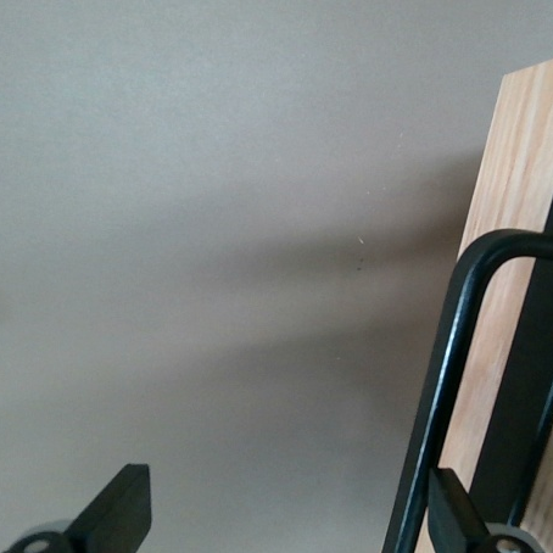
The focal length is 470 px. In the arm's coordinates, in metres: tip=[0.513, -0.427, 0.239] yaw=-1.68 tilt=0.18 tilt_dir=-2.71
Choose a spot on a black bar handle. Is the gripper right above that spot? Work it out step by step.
Black bar handle: at (446, 378)
Where the gripper would land: (276, 271)
Gap right in the image ~ 0.050 m
Gap up in the image ~ 0.034 m, after correcting for the viewing angle (in raw pixels, the point is below the landing spot)
Image right, in the arm's axes = (cos(yaw), sin(yaw)) = (cos(-1.68), sin(-1.68)) = (-0.109, -0.994)
Image up, in the arm's axes = (-sin(yaw), cos(yaw)) = (0.994, -0.109)
Move = gap right * image right + gap up * image up = 0.050 * (-0.109, -0.994) + 0.034 * (0.994, -0.109) = (0.028, -0.053) m
New position = tip + move = (0.513, -0.427) + (0.028, -0.053) = (0.541, -0.480) m
Length of the move = sqrt(0.028**2 + (-0.053)**2) = 0.060 m
Lined up (within 0.02 m)? 0.060 >= 0.02, so no
